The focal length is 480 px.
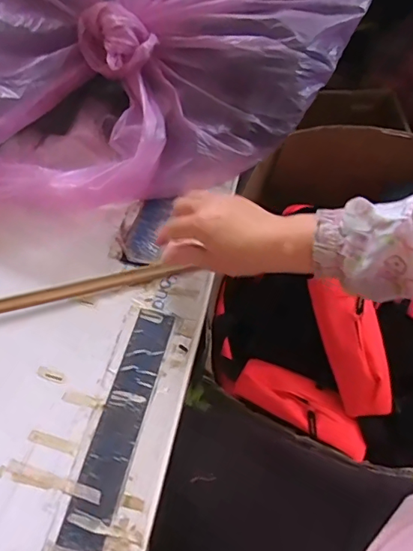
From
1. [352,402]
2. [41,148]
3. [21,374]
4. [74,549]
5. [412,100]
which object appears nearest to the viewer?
[74,549]

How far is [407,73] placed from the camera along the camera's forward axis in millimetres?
1298

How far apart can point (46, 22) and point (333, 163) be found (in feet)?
2.31

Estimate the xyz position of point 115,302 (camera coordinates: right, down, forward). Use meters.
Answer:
(-0.098, 0.026, 0.528)

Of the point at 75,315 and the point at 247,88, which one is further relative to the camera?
the point at 247,88

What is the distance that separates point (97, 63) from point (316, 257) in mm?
372

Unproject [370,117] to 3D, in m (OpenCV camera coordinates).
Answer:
(0.472, -0.457, 1.333)

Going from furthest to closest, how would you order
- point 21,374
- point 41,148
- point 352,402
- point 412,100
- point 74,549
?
point 412,100 → point 352,402 → point 41,148 → point 21,374 → point 74,549

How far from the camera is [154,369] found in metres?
0.50

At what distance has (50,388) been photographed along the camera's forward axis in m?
0.49

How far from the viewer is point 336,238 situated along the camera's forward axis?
0.42 m

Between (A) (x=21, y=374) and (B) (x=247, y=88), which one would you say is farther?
(B) (x=247, y=88)

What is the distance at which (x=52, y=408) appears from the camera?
0.48 meters

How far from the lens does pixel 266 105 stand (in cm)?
58.2

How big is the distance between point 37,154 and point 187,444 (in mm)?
408

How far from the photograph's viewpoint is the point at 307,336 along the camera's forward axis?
93.0 cm

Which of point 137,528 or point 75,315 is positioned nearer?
point 137,528

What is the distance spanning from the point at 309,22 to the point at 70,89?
1.056 feet

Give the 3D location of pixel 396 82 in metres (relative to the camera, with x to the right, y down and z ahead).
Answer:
(0.548, -0.557, 1.318)

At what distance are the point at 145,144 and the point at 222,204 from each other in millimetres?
130

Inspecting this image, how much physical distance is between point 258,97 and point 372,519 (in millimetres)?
483

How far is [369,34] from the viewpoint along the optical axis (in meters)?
1.28

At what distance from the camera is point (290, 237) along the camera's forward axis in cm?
43.3
